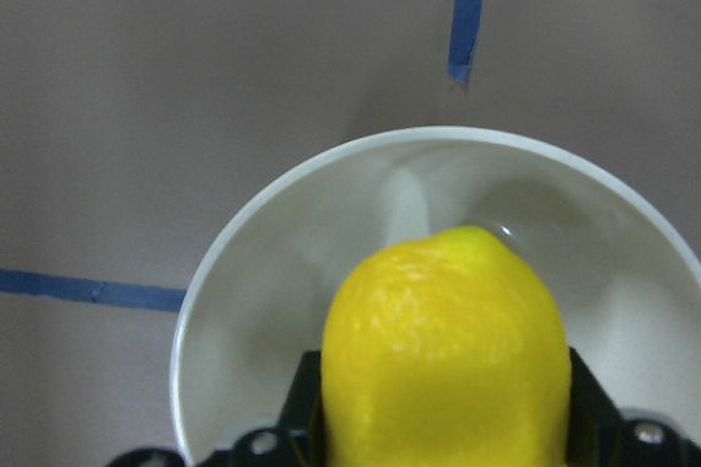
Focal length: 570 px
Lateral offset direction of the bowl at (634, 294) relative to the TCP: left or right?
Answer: For the bowl at (634, 294), it's right.
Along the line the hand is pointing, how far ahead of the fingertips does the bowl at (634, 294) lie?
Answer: I'd say 3.3 centimeters.
